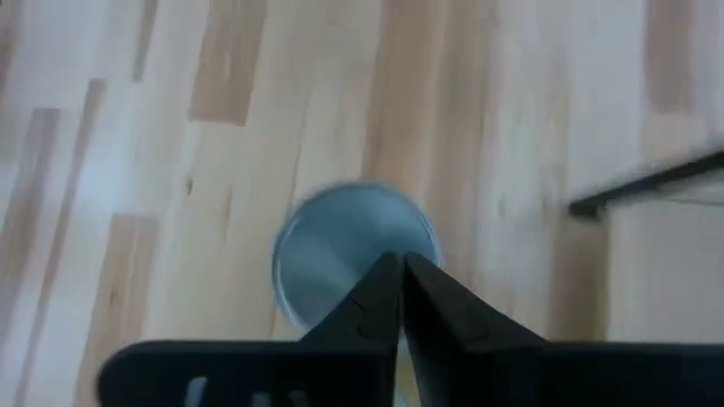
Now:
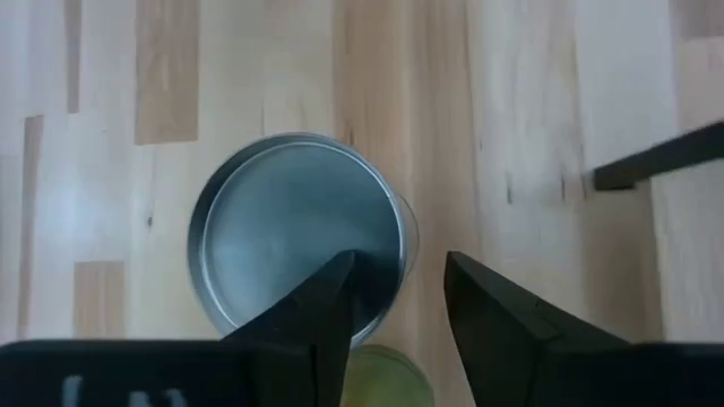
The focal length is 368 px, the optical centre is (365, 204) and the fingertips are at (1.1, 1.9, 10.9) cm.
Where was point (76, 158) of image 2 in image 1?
[131, 121]
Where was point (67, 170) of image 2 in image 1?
[121, 130]
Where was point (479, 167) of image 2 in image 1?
[480, 191]
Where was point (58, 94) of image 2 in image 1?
[125, 65]
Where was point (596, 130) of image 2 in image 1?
[576, 169]
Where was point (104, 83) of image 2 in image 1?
[169, 62]
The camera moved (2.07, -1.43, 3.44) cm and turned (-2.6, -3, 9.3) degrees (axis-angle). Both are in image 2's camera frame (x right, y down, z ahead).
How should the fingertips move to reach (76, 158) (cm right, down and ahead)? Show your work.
Match in image 1: (131, 121)
Lens distortion: small
Corrected for the turn = (131, 121) rotated by (2.6, 3, -9.3) degrees = (144, 143)
Disparity in x = 144 - 76 = 68 px
Pixels from centre = 144 - 365 = -221 px
Depth = (focal length * move right - pixels from centre * move ahead) / disparity = (368 * 2.07 - (-221) * 3.44) / 68 = (761.76 - (-760.24)) / 68 = 1522 / 68 = 22.4 cm
Right of the camera ~ -17.9 cm
Down from the camera ~ -2.9 cm
Offset = (right, down, depth) - fingertips = (-17.9, -2.9, 22.4) - (1.1, 1.9, 10.9) = (-19.0, -4.8, 11.5) cm
Between the fingers? no
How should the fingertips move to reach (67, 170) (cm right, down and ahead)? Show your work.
Match in image 1: (121, 130)
Lens distortion: small
Corrected for the turn = (121, 130) rotated by (2.6, 3, -9.3) degrees = (136, 153)
Disparity in x = 136 - 67 = 69 px
Pixels from centre = 136 - 365 = -229 px
Depth = (focal length * move right - pixels from centre * move ahead) / disparity = (368 * 2.07 - (-229) * 3.44) / 69 = (761.76 - (-787.76)) / 69 = 1549.52 / 69 = 22.5 cm
Right of the camera ~ -18.5 cm
Down from the camera ~ -2.2 cm
Offset = (right, down, depth) - fingertips = (-18.5, -2.2, 22.5) - (1.1, 1.9, 10.9) = (-19.6, -4.1, 11.6) cm
Between the fingers? no
